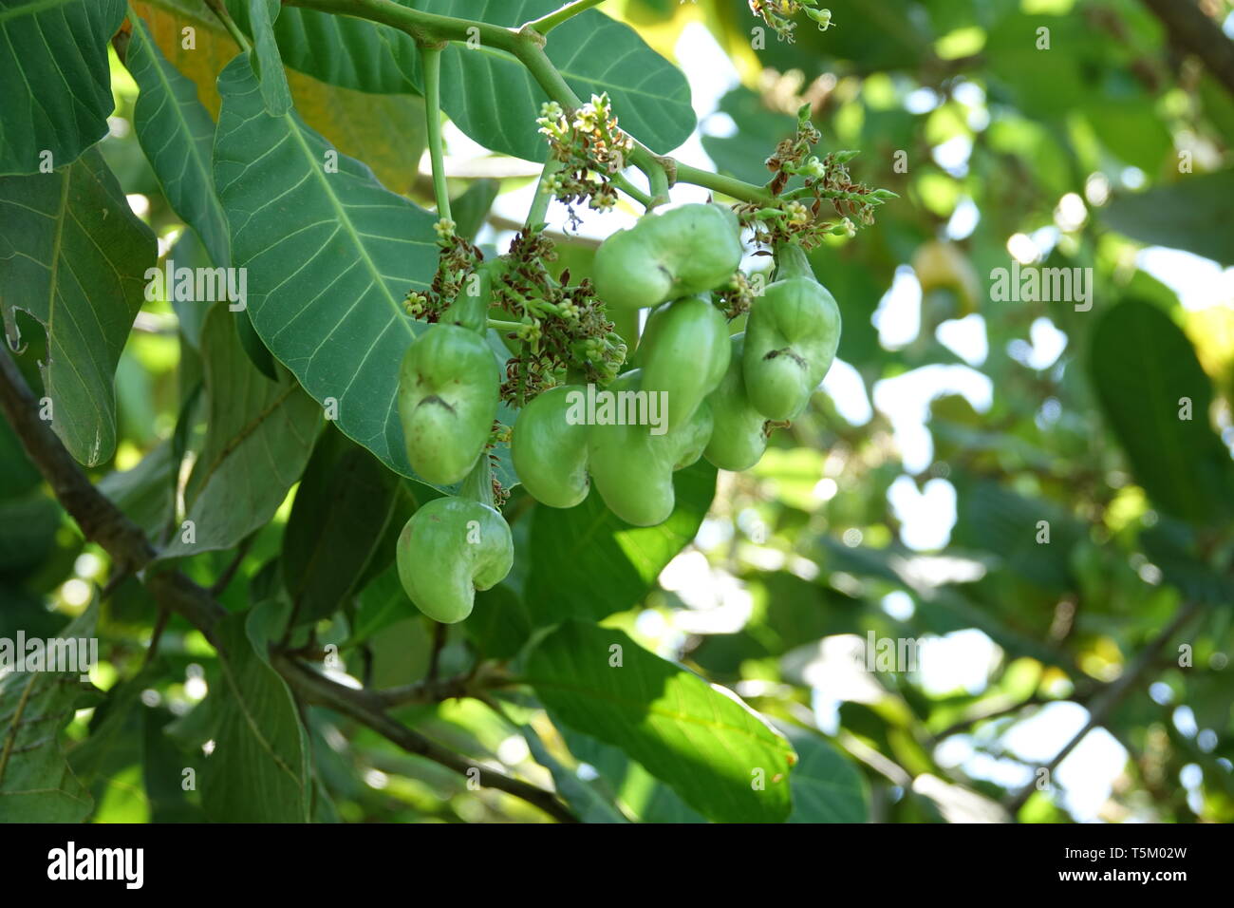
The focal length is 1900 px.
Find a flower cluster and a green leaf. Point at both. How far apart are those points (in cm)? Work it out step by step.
Flower cluster: pixel (551, 323), depth: about 42.2 cm
Green leaf: pixel (322, 264), depth: about 47.5 cm
Offset across the image: about 6.2 cm
Depth offset = 47.5 - 42.2 = 5.3 cm
Total distance = sqrt(offset across the image^2 + depth offset^2) = sqrt(6.2^2 + 5.3^2) = 8.2 cm
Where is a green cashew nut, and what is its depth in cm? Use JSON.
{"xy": [790, 339], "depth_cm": 40.7}
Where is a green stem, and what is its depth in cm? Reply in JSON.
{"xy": [436, 126], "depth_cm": 44.9}
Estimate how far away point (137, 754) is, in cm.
70.1
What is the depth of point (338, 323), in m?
0.467
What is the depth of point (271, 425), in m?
0.553
